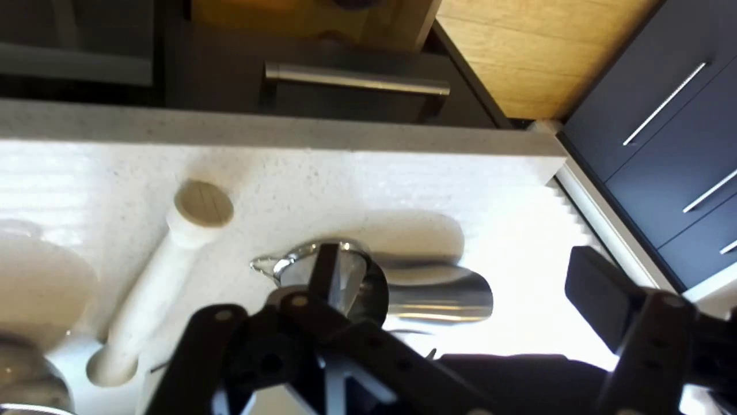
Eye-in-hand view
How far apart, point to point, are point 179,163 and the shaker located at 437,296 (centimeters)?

Approximately 29.7 cm

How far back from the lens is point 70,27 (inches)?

Approximately 10.2 in

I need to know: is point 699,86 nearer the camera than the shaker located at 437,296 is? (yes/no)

No

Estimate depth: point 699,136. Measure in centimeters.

Approximately 132.1 cm

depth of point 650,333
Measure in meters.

Approximately 0.093 m

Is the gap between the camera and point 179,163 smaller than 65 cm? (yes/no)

Yes

